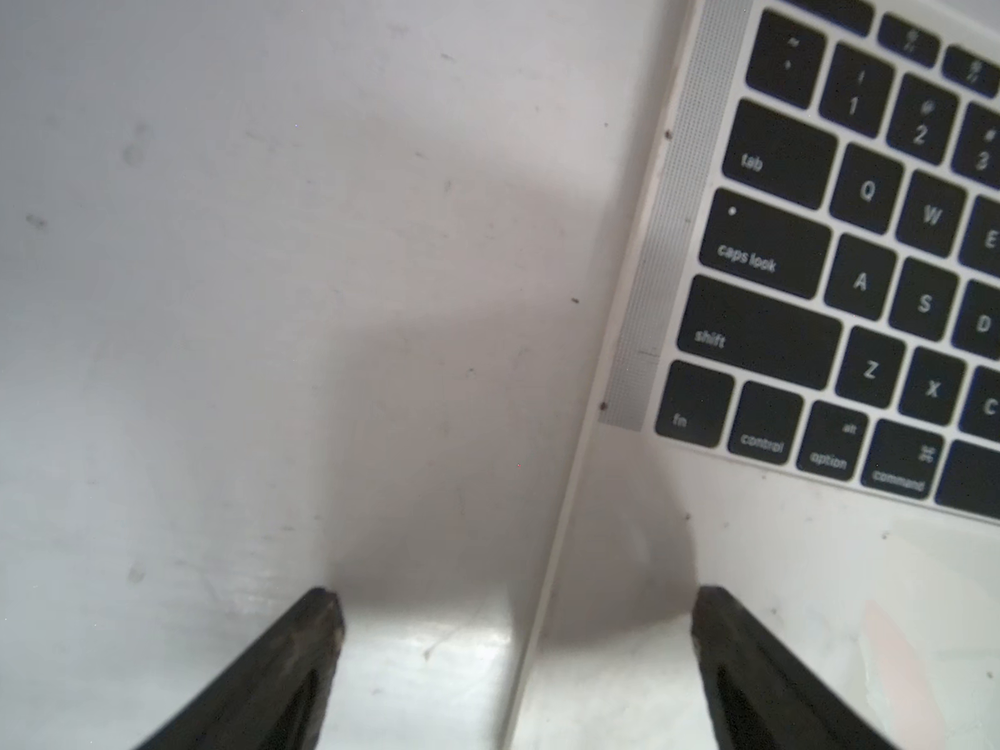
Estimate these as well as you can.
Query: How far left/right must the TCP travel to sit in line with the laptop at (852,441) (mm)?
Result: right by 84
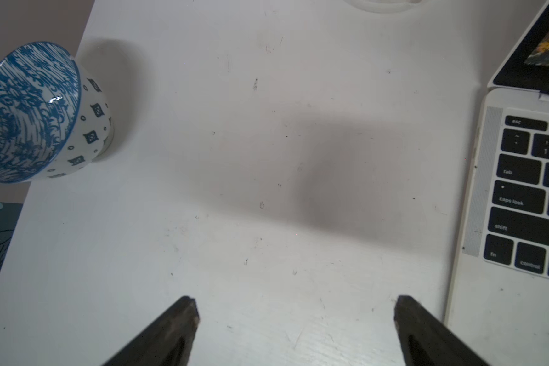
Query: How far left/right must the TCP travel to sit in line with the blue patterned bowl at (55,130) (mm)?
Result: left by 254
